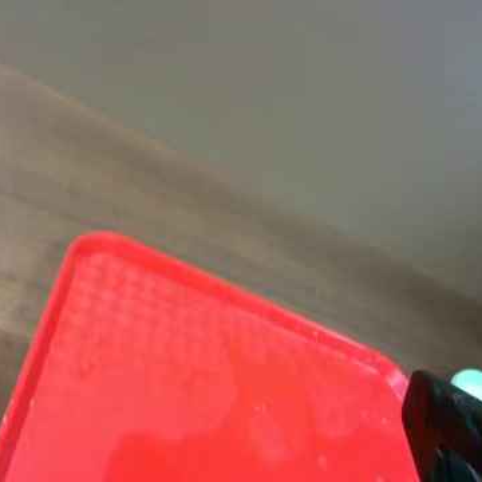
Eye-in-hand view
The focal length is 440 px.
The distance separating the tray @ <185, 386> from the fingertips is 25.7 cm.
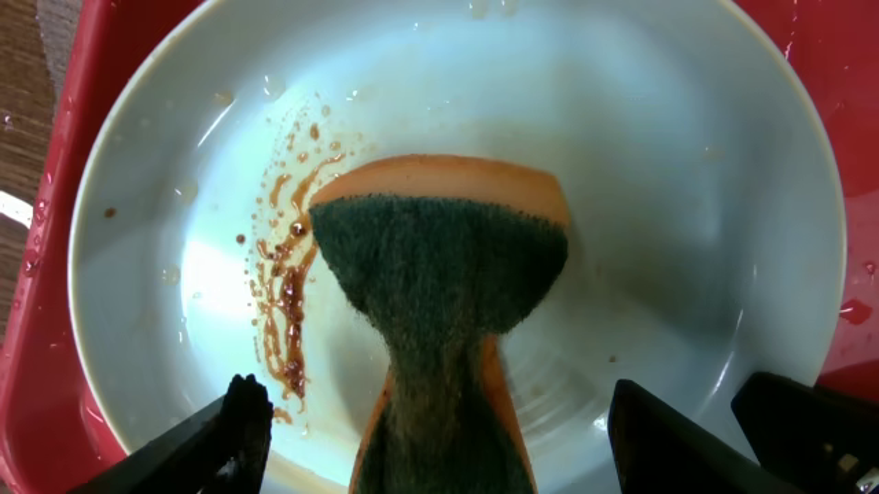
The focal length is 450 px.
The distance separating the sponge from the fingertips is 3.9 cm.
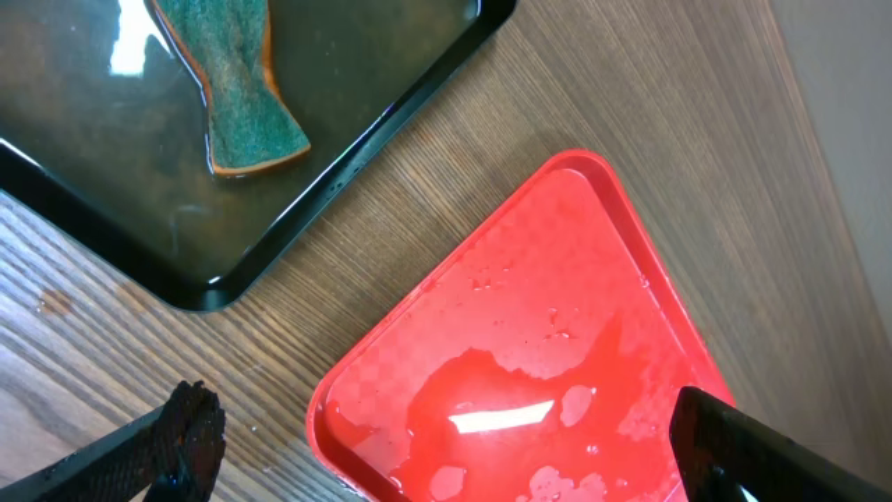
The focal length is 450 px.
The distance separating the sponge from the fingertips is 21.3 cm.
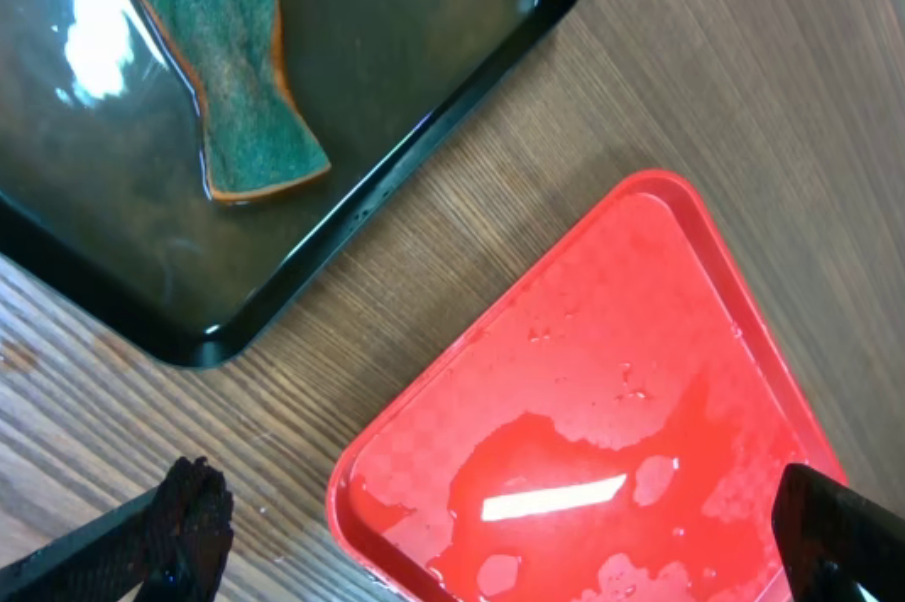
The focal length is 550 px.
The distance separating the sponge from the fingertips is 21.2 cm.
